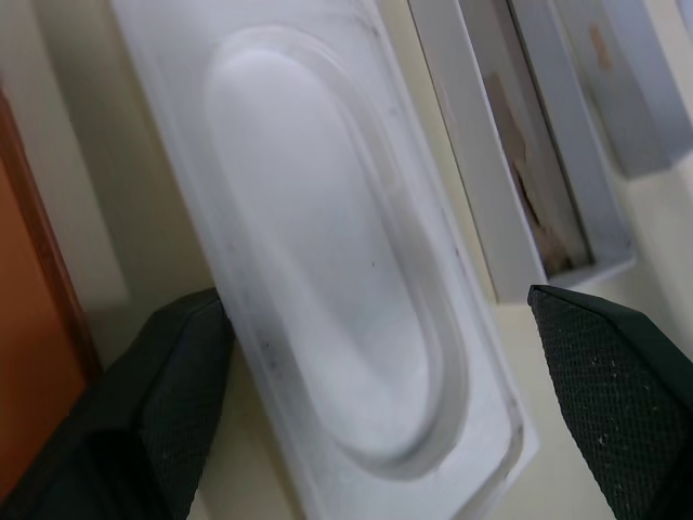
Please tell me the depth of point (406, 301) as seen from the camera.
I'd say 0.134 m.
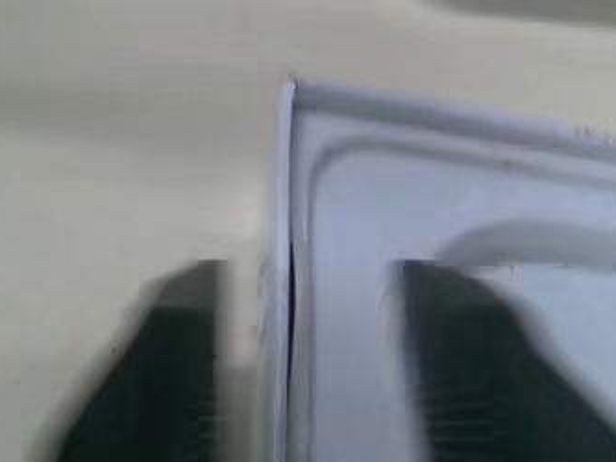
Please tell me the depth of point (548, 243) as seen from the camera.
I'd say 0.129 m.
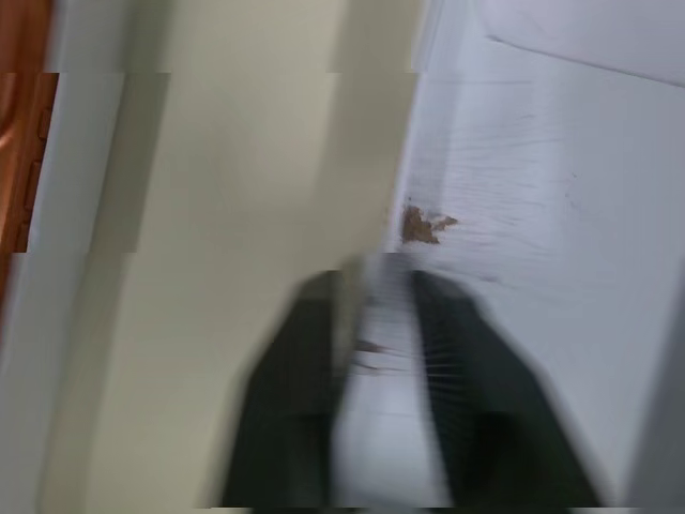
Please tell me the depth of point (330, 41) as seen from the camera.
I'd say 0.117 m.
